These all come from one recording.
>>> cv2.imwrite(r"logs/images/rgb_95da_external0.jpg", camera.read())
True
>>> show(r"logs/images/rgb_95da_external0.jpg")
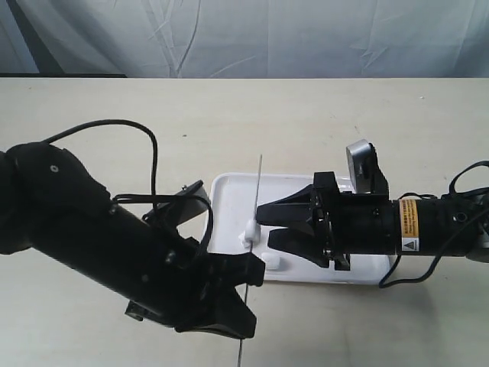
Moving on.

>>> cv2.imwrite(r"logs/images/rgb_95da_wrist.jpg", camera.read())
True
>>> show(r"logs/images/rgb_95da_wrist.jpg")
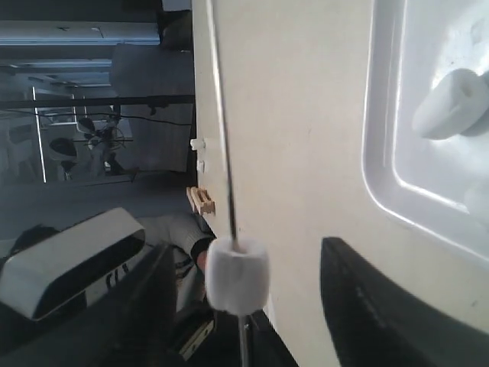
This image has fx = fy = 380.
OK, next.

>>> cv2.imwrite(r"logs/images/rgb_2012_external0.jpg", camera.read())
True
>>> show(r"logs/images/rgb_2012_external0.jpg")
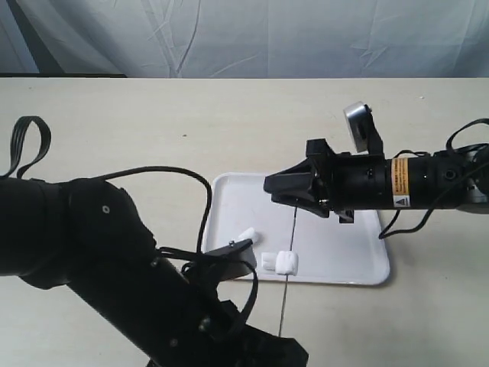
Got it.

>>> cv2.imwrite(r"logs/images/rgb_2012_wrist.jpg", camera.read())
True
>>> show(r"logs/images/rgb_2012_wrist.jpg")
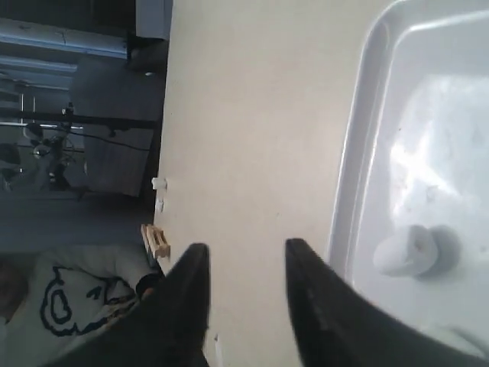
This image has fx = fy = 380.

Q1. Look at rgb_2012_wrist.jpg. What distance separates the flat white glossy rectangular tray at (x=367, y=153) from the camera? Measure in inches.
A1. In camera coordinates, the flat white glossy rectangular tray at (x=367, y=153) has a depth of 9.2 in.

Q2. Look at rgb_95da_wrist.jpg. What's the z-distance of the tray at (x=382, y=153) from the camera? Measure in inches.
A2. The picture puts the tray at (x=382, y=153) at a depth of 8.6 in.

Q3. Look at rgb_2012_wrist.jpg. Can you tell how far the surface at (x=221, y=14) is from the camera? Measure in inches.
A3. The surface at (x=221, y=14) appears at a camera distance of 20.9 in.

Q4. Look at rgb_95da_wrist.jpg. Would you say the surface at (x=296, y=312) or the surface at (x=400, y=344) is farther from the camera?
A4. Of the pair the surface at (x=296, y=312) and the surface at (x=400, y=344), the one farther out is the surface at (x=296, y=312).

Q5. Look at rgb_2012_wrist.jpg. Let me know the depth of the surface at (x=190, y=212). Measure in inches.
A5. The surface at (x=190, y=212) appears at a camera distance of 24.2 in.

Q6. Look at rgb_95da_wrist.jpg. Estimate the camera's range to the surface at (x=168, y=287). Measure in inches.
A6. Seen from the camera, the surface at (x=168, y=287) lies at a depth of 4.2 in.

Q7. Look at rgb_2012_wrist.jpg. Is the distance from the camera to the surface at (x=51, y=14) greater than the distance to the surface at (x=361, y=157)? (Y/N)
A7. Y

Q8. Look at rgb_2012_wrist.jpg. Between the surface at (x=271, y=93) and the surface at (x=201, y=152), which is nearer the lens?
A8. Checking the surface at (x=201, y=152) against the surface at (x=271, y=93), the one with less depth is the surface at (x=271, y=93).

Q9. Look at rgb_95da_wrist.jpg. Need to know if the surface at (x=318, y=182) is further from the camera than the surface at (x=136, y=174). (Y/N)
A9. N

